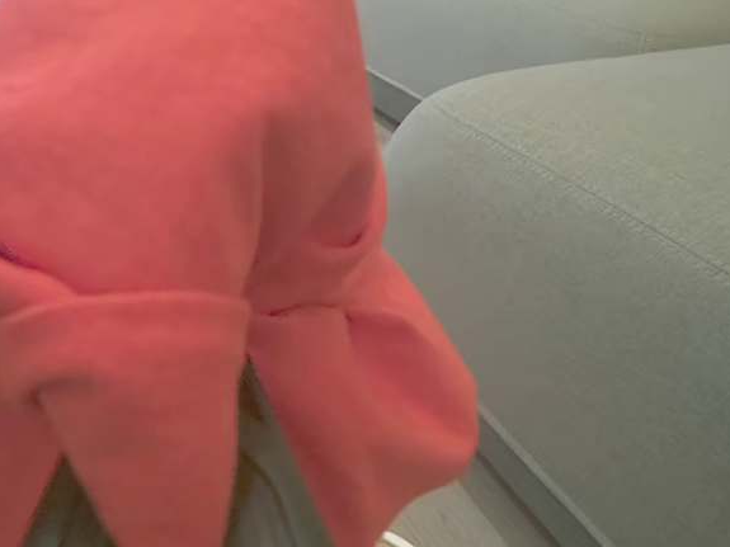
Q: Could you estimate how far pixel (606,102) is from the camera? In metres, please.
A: around 0.586 m
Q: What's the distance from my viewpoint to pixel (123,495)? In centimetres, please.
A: around 6.2 cm
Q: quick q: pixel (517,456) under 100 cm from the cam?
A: yep
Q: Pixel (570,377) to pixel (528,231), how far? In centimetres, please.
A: around 11.4 cm
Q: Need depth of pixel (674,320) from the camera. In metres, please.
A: around 0.450 m
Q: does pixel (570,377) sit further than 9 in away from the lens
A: yep
